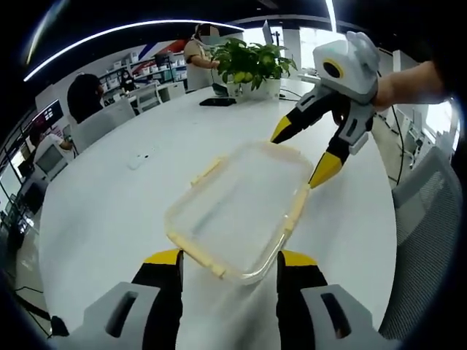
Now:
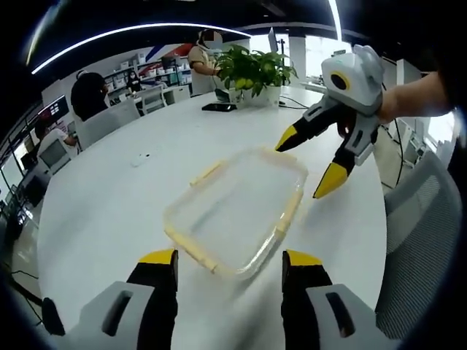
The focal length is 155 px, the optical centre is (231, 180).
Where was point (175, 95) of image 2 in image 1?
[170, 92]
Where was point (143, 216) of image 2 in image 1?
[147, 225]
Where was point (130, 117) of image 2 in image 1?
[125, 116]
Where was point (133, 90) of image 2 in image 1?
[126, 90]
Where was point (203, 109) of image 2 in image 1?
[200, 104]
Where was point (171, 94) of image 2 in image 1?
[165, 91]
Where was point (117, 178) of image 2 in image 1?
[116, 183]
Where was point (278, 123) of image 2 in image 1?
[278, 116]
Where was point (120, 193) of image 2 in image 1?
[119, 200]
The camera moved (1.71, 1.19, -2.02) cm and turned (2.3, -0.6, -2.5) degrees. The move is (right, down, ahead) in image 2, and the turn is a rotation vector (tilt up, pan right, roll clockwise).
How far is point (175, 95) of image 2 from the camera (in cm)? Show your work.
Same point in image 1: (170, 92)
Lens distortion: too large to triangulate
Depth ≈ 269.0 cm
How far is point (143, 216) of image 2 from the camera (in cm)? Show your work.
Same point in image 1: (147, 225)
Lens distortion: too large to triangulate
Depth ≈ 23.0 cm
